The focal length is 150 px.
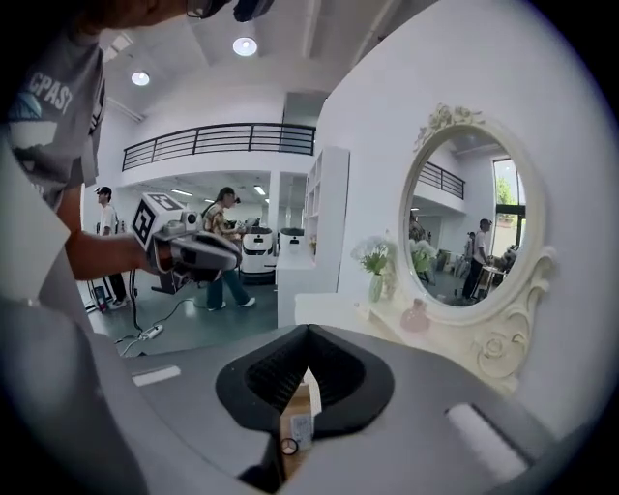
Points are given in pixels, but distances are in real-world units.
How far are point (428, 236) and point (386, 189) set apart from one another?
0.35 m

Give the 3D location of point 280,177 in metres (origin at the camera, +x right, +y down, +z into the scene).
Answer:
(-0.684, -1.729, 3.153)

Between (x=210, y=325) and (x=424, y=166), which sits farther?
(x=210, y=325)

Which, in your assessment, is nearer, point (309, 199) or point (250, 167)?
point (309, 199)

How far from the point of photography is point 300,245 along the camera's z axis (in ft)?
8.72

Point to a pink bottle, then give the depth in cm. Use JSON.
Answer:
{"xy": [417, 315], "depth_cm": 39.9}

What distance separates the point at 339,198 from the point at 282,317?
131.3 cm

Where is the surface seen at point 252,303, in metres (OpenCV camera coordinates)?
(-0.810, 0.749, 1.950)

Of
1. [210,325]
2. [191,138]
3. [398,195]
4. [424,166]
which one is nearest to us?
[424,166]

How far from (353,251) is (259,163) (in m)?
3.45

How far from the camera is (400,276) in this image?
549mm

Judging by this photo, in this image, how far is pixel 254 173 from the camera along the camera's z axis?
3236mm

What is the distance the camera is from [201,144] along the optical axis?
277.1 cm

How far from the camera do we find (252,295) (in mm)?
2227

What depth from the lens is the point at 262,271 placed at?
8.617 feet

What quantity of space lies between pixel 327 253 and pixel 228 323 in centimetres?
141.0

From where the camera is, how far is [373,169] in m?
0.79

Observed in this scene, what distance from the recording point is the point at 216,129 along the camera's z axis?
275.8 centimetres

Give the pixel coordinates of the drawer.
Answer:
[292,411]
